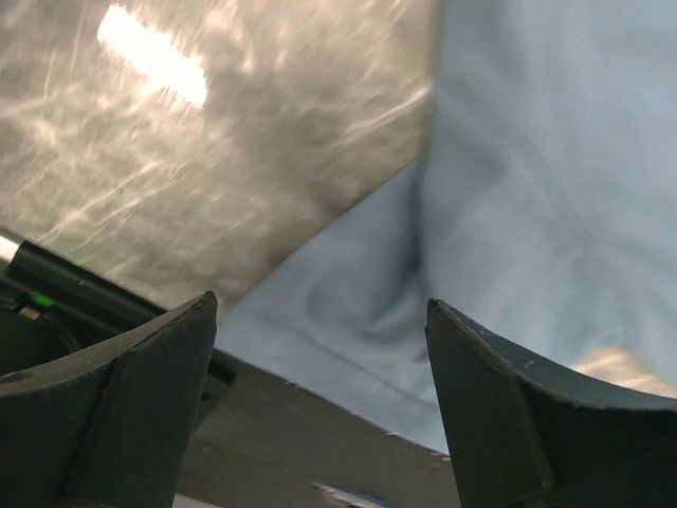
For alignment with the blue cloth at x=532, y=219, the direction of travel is right.
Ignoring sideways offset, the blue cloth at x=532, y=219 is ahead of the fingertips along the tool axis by 2.3 inches.
